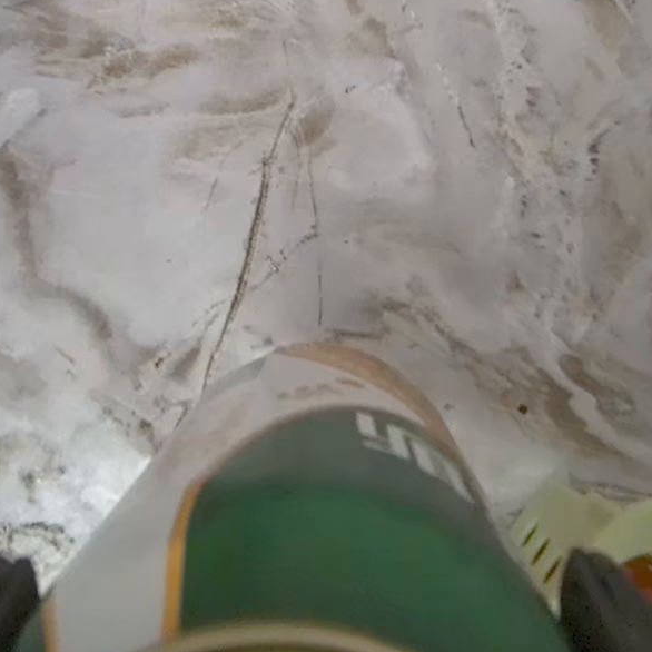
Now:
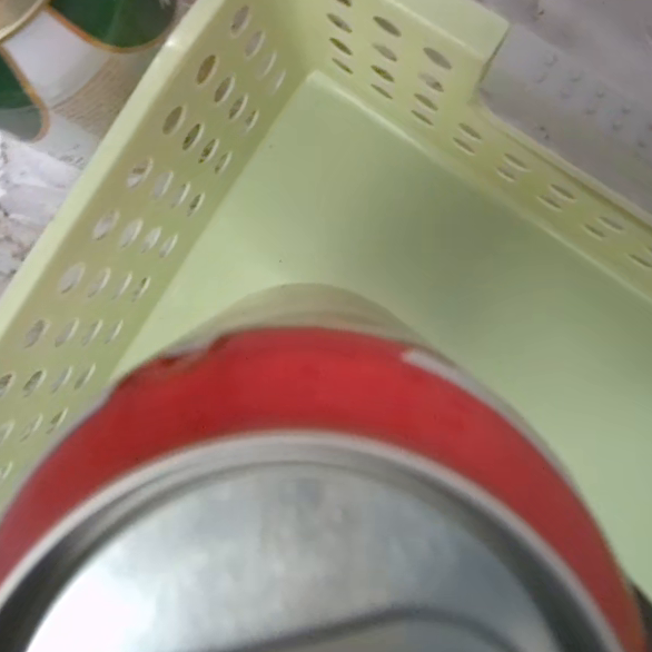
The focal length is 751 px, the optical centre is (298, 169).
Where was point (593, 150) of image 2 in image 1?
out of view
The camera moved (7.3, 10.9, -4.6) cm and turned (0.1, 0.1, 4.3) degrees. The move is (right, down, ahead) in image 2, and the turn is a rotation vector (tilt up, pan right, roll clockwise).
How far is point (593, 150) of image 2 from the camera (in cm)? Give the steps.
Match in image 1: out of view, so can't triangulate
Depth: about 17.3 cm
